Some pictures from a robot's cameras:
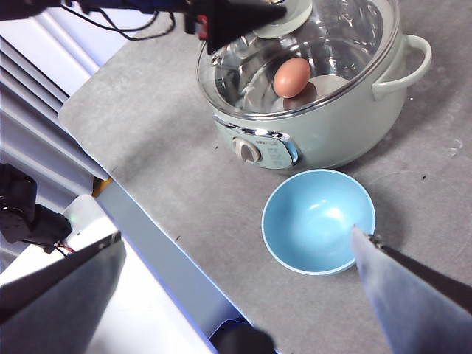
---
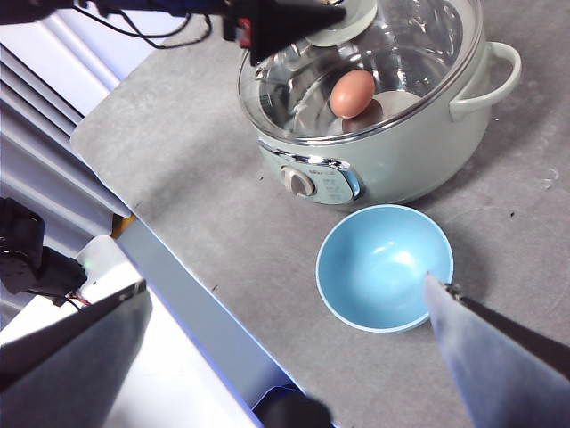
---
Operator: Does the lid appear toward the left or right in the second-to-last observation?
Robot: right
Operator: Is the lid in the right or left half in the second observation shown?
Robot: right
